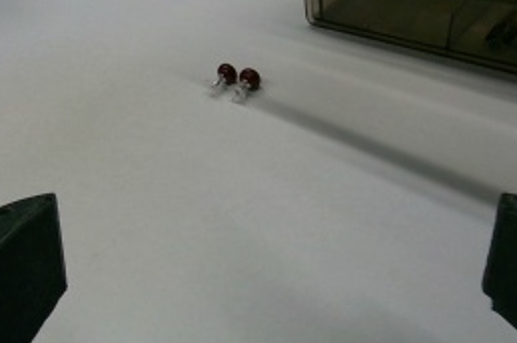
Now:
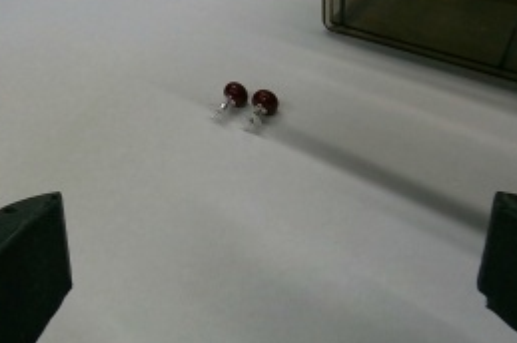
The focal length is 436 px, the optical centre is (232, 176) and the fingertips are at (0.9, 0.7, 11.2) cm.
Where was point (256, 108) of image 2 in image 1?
[242, 84]
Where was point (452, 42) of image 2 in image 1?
[410, 30]
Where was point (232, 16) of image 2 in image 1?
[232, 16]
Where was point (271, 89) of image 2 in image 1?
[254, 68]
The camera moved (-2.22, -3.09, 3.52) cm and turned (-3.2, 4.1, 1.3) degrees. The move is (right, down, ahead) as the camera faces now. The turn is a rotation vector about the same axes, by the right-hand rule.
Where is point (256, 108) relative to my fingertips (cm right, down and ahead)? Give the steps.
Same point in image 1: (242, 84)
Lens distortion: small
Without the rotation = (242, 84) rotated by (3.2, -4.1, -1.3) degrees = (208, 58)
Shift in y = 58 − 108 = -50 px
Pixels from centre = 58 − 176 = -118 px
Depth = (focal length × move down − pixels from centre × move ahead) / shift = (436 × (-3.09) − (-118) × 3.52) / (-50) = (-1347.24 − (-415.36)) / (-50) = -931.88 / (-50) = 18.6 cm
Right of the camera = (x − centre x) × depth / focal length = (256 − 232) × 18.6 / 436 = 1.0 cm
Down from the camera = (y − centre y) × depth / focal length = (108 − 176) × 18.6 / 436 = -2.9 cm
From the fingertips = (right, down, depth) − fingertips = (1.0, -2.9, 18.6) − (0.9, 0.7, 11.2) = (0.1, -3.6, 7.4) cm
Is that point where the fingertips would close? no
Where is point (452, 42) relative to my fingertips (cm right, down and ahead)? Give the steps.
Same point in image 1: (410, 30)
Lens distortion: small
Without the rotation = (410, 30) rotated by (3.2, -4.1, -1.3) degrees = (374, 3)
Shift in x = 374 − 452 = -78 px
Pixels from centre = 374 − 232 = 142 px
Depth = (focal length × move right − pixels from centre × move ahead) / shift = (436 × (-2.22) − 142 × 3.52) / (-78) = (-967.92 − 499.84) / (-78) = -1467.76 / (-78) = 18.8 cm
Right of the camera ≈ 9.6 cm
Down from the camera ≈ -5.9 cm
From the fingertips = (right, down, depth) − fingertips = (9.6, -5.9, 18.8) − (0.9, 0.7, 11.2) = (8.7, -6.6, 7.6) cm
Is that point where the fingertips would close? no
